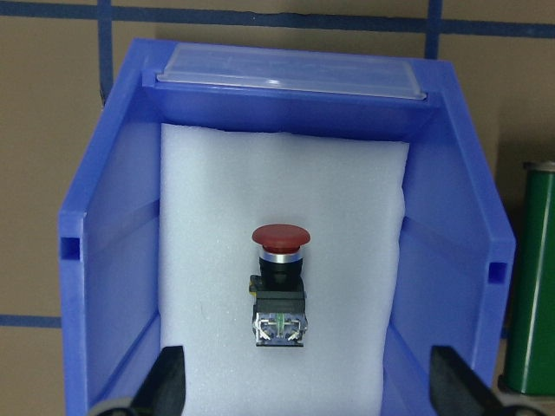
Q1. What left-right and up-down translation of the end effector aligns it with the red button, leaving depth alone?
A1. Left by 1.3 cm, up by 2.9 cm.

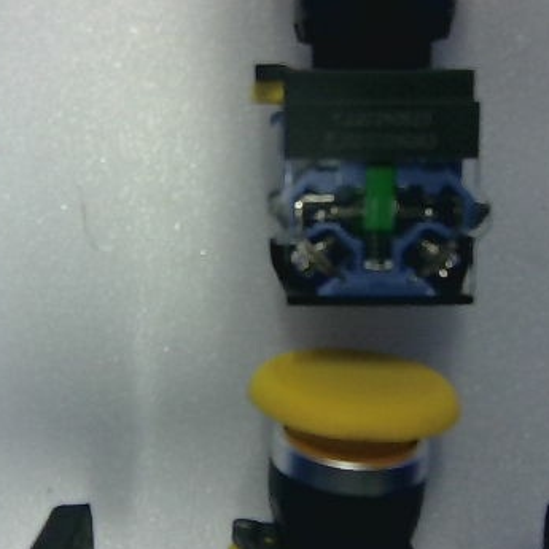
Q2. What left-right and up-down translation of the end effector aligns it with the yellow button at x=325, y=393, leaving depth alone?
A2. Left by 0.2 cm, up by 3.5 cm.

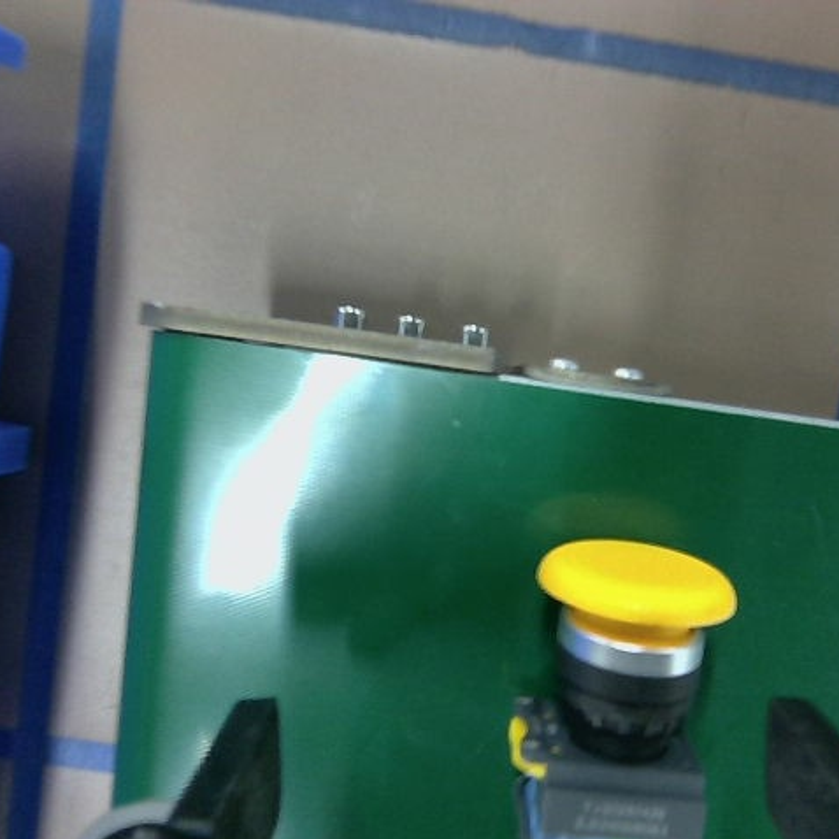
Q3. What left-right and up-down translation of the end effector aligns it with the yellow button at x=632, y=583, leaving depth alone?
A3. Right by 2.3 cm, up by 2.1 cm.

